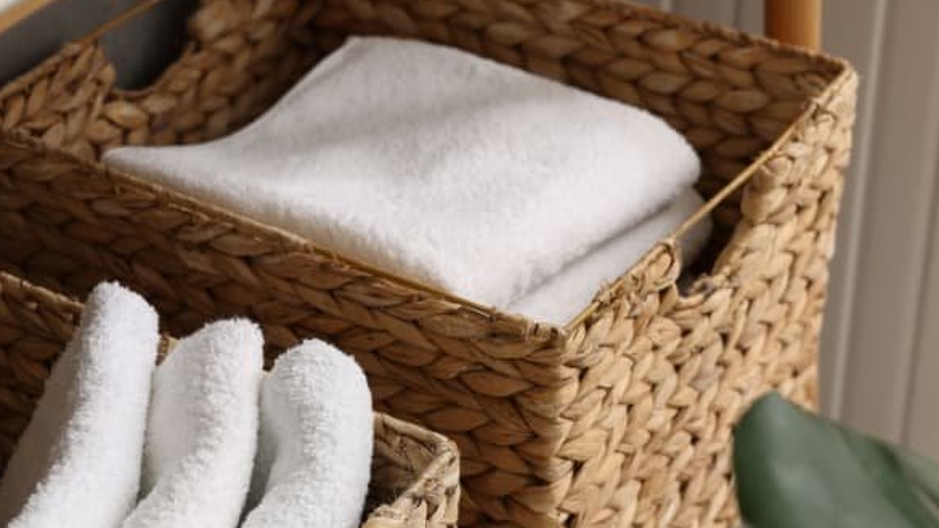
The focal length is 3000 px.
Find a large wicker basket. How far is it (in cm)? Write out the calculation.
Location: (447, 361)
Edge pixels: (68, 47), (806, 400)
Span in the image = √((806 − 68)² + (400 − 47)²) = 818 px
True span ≈ 38.9 cm
Depth = focal length × true span / span in the image = 3000 × 38.9 / 818 = 142.7 cm
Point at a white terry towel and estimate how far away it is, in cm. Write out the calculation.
Location: (437, 167)
Edge pixels: (109, 153), (692, 182)
Span in the image = √((692 − 109)² + (182 − 153)²) = 584 px
True span ≈ 28.2 cm
Depth = focal length × true span / span in the image = 3000 × 28.2 / 584 = 144.9 cm
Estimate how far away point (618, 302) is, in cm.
132.0
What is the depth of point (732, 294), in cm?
141.9
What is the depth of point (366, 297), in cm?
132.8
